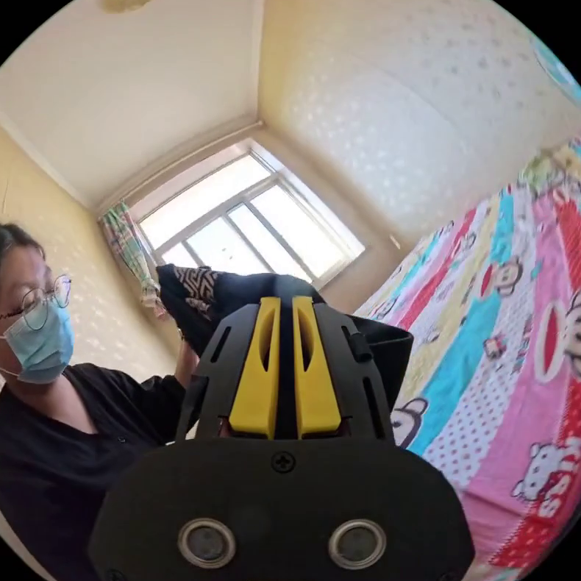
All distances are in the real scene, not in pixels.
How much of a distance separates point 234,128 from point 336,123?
57.82 inches

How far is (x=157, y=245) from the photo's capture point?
2027 millimetres

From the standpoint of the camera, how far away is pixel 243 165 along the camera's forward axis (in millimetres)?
2376

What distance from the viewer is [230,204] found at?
7.072ft

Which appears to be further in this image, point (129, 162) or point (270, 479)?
point (129, 162)

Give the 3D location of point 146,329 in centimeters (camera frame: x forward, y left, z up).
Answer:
(140.3, 115.0, -29.2)

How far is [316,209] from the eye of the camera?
221.9cm

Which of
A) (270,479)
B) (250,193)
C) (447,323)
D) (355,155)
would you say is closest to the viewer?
(270,479)

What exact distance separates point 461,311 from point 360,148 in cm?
164.9

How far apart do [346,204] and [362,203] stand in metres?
0.177

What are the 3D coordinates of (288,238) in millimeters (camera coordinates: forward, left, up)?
(2133, 18, 540)

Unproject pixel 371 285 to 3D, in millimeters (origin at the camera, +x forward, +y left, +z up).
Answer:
(1870, -755, 52)

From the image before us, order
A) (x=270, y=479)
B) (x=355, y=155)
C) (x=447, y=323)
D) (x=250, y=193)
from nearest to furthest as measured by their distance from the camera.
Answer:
(x=270, y=479), (x=447, y=323), (x=355, y=155), (x=250, y=193)

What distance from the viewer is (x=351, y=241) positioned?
6.744 feet

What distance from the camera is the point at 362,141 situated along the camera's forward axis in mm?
1430

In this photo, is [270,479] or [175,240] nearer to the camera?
[270,479]

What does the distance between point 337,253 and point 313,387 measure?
216.7 centimetres

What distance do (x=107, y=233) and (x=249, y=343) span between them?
2603 millimetres

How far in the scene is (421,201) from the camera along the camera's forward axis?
136.4 cm

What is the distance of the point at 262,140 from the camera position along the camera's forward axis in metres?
2.275

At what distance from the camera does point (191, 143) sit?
2.039m

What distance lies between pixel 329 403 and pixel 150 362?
4.909 ft

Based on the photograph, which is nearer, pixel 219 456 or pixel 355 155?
pixel 219 456
